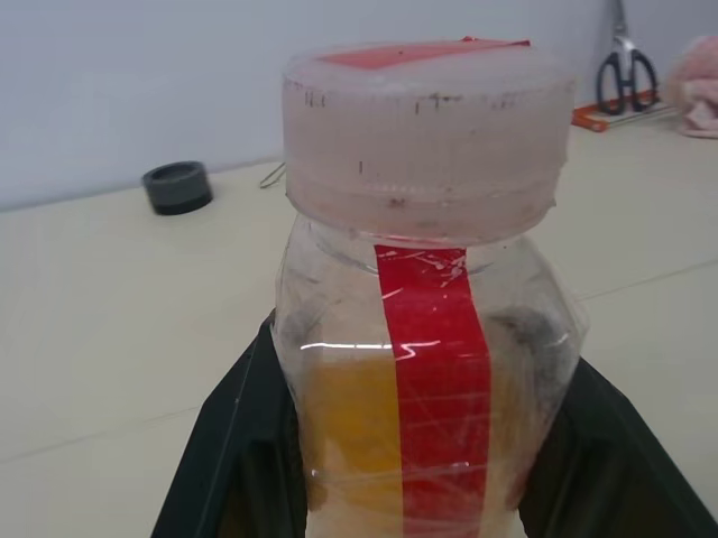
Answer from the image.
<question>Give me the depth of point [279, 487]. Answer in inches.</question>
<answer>Roughly 2.5 inches.</answer>
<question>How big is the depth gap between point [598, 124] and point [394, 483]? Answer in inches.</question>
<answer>Roughly 18.8 inches.</answer>
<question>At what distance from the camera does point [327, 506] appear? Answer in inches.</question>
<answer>Roughly 2.8 inches.</answer>
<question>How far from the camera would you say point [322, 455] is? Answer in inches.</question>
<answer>Roughly 2.6 inches.</answer>
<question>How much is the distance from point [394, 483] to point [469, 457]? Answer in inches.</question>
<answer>Roughly 0.5 inches.</answer>
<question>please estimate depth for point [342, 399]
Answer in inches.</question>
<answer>Roughly 2.4 inches.</answer>
